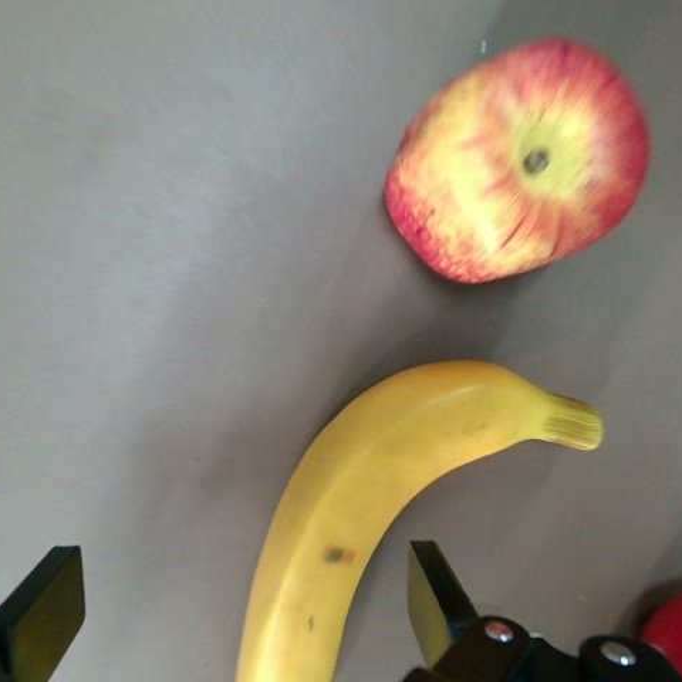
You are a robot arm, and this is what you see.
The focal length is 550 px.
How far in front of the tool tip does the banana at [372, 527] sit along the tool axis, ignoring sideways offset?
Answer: 2.5 centimetres
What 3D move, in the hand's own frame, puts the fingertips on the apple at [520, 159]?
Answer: 7.6 centimetres to the right, 11.5 centimetres up and 0.2 centimetres back
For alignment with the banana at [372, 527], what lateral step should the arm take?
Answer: 4.1 centimetres to the right
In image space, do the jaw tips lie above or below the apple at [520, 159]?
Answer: below
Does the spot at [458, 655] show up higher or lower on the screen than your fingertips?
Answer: lower
